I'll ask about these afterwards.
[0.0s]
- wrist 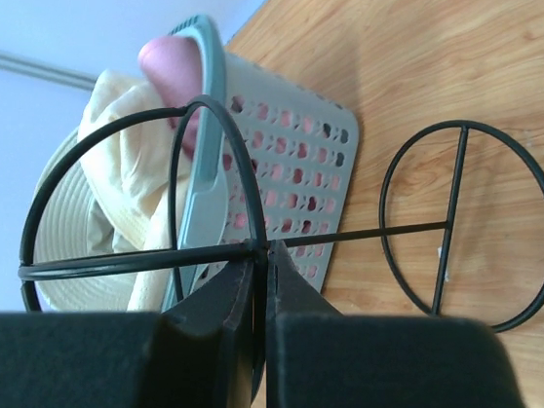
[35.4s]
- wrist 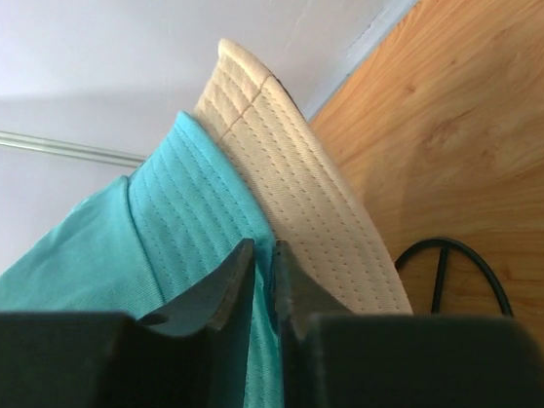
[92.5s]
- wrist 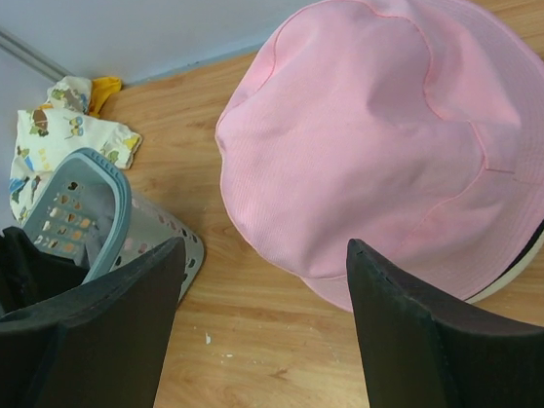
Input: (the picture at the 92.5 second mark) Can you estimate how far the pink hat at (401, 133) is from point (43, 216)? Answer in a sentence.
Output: The distance separating point (43, 216) and the pink hat at (401, 133) is roughly 50.9cm.
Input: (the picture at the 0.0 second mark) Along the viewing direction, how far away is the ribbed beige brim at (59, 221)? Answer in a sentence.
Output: The depth of the ribbed beige brim at (59, 221) is 44.7cm.
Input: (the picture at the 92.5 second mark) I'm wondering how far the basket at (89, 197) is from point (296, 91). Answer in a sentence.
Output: Measured in 3D, the distance from point (296, 91) to the basket at (89, 197) is 42.5cm.
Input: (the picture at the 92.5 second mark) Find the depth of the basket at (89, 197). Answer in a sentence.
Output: The depth of the basket at (89, 197) is 52.6cm.
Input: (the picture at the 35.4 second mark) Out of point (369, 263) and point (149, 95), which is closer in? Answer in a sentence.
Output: Of point (369, 263) and point (149, 95), nearest the camera position is point (369, 263).
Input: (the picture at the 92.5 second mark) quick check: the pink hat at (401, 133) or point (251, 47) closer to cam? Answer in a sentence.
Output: The nearer to the camera, of the pink hat at (401, 133) and point (251, 47), is the pink hat at (401, 133).
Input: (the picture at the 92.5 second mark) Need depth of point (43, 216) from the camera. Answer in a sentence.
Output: Point (43, 216) lies at roughly 52.0cm from the camera.
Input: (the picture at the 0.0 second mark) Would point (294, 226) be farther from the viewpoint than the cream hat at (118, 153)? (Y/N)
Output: Y
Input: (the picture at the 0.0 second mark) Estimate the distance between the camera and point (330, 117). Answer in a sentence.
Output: The distance between the camera and point (330, 117) comes out to 33.9cm.
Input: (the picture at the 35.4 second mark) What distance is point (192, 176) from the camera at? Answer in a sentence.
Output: The estimated depth of point (192, 176) from the camera is 16.8cm.
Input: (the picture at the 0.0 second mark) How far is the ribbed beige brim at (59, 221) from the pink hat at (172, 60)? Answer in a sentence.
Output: The ribbed beige brim at (59, 221) and the pink hat at (172, 60) sit about 26.3cm from each other.
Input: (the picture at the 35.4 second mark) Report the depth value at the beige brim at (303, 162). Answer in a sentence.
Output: Relative to the camera, the beige brim at (303, 162) sits at a depth of 14.7cm.
